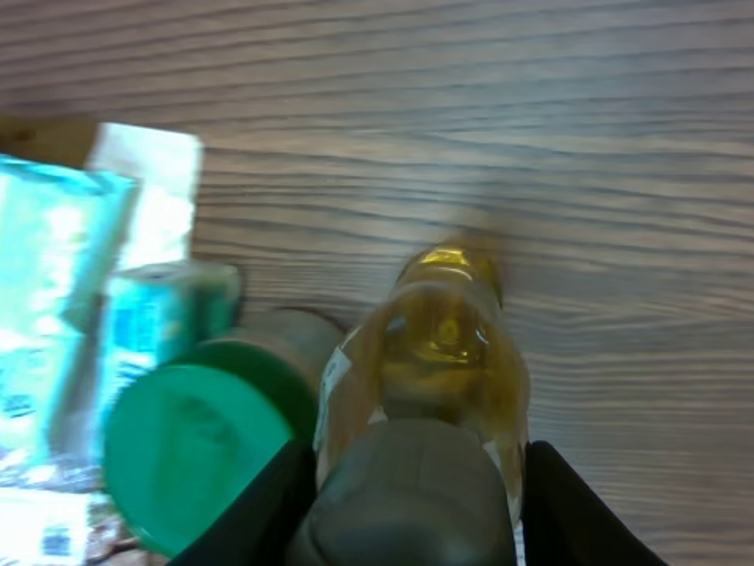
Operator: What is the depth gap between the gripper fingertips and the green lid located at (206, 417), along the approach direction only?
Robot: Around 47 mm to go.
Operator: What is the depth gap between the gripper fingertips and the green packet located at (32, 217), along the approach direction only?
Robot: Around 118 mm to go.
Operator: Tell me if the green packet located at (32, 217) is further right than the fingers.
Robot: no
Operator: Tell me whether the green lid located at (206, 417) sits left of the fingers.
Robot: yes
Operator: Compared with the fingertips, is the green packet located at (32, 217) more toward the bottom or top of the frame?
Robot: The green packet located at (32, 217) is nearer the top of the frame than the fingertips.
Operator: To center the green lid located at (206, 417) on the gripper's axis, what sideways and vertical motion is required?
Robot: The gripper should go 67 mm to the left and 28 mm down.
